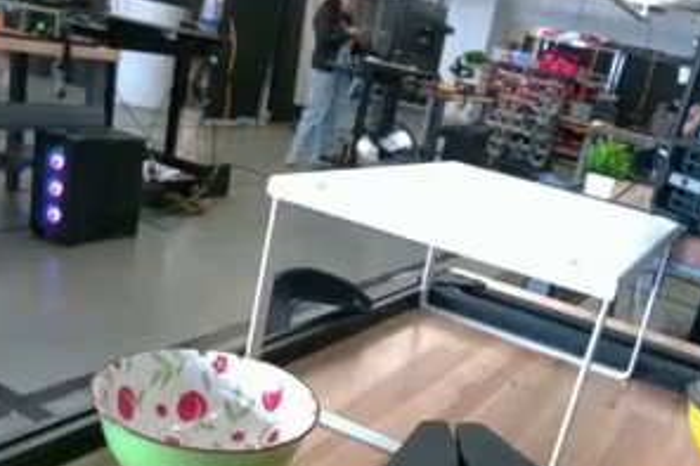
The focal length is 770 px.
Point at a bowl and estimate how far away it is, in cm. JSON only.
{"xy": [206, 415], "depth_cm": 45.6}
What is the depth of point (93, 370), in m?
2.38
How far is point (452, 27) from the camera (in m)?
4.33
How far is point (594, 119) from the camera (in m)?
4.06
